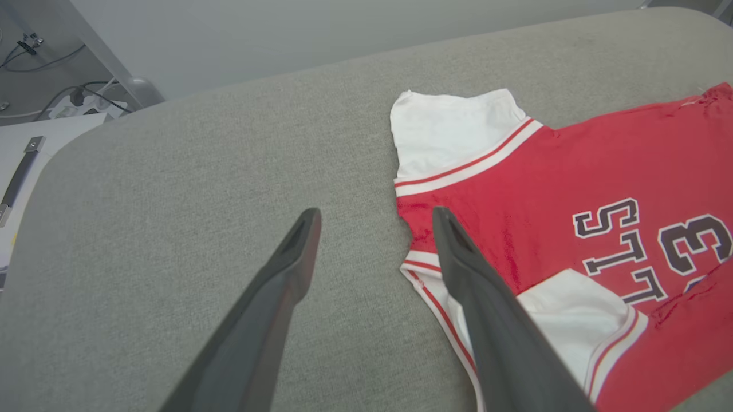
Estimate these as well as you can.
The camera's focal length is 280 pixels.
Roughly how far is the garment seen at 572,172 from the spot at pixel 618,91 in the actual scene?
0.160 meters.
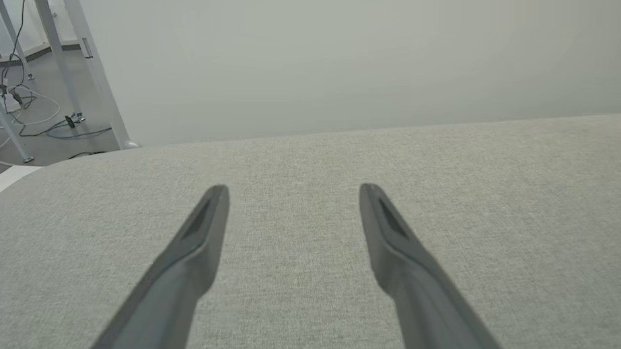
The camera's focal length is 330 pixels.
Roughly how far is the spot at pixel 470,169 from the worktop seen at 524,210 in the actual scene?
0.067 meters.
